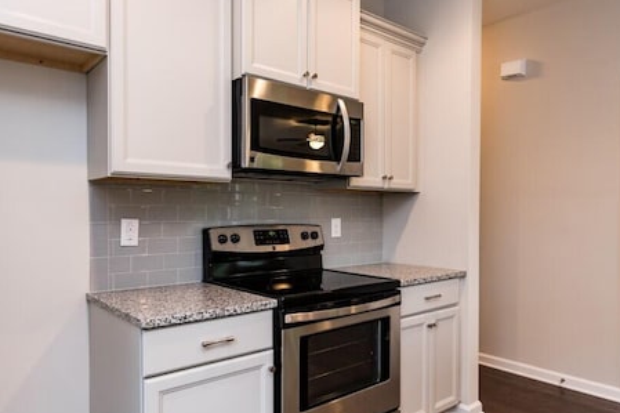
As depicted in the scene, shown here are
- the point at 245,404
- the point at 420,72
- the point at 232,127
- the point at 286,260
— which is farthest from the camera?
the point at 420,72

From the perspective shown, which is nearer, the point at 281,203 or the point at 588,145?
the point at 281,203

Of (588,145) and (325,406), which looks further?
(588,145)

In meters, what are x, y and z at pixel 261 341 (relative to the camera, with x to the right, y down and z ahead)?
(-0.19, 0.53, 1.80)

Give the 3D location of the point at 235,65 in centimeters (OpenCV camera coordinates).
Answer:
(-33, -63, 208)

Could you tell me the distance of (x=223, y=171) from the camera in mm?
2044

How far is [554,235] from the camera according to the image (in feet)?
11.0

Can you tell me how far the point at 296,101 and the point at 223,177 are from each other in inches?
20.0

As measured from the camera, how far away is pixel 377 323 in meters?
2.23

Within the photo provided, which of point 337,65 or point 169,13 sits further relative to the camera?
point 337,65

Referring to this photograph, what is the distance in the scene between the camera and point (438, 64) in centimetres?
295

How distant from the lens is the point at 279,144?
7.01 feet

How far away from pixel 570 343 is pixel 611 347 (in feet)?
0.81

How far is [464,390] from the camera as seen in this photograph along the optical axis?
2751mm

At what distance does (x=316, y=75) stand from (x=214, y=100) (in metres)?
0.56

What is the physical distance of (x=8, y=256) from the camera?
181 cm

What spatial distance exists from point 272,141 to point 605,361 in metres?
2.72

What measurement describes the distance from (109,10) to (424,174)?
2.01 metres

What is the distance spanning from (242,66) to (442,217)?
157 centimetres

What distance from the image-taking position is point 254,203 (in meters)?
2.50

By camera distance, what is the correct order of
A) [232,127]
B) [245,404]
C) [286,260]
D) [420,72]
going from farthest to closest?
1. [420,72]
2. [286,260]
3. [232,127]
4. [245,404]

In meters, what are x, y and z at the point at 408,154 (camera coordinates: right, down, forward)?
(0.62, -0.33, 2.93)

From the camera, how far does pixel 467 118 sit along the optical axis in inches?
110
